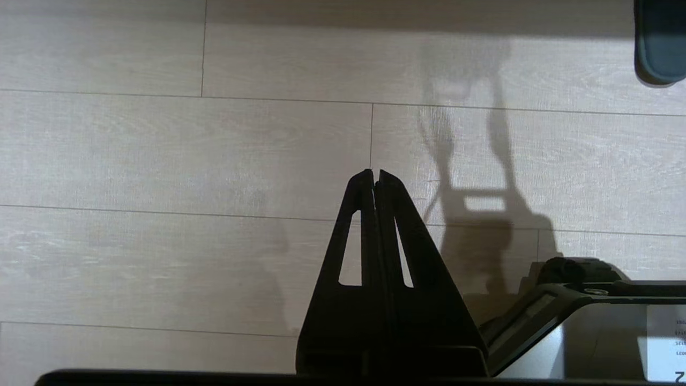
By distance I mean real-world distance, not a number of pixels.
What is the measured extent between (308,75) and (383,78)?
0.126m

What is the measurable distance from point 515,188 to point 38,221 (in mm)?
810

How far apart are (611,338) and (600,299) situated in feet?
0.126

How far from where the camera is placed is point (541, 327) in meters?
0.339

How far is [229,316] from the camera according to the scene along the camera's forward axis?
58.6cm

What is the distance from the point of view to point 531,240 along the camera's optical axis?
57.3 centimetres

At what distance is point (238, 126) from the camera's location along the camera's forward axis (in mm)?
585

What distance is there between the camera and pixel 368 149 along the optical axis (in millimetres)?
579

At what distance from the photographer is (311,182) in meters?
0.582

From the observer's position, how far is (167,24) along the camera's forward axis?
1.924 feet

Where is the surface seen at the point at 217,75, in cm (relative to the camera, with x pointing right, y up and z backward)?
(-21.2, 20.3, -58.6)

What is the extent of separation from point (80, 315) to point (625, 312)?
772 millimetres

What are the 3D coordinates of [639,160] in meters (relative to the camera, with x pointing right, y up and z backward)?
(0.485, 0.059, -0.567)

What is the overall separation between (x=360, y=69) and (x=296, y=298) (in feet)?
1.302

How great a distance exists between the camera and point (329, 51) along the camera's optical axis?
58.0 centimetres

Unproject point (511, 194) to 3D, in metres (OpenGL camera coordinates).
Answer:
(0.276, 0.004, -0.574)

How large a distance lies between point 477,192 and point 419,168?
4.07 inches

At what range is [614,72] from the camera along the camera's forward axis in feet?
1.857
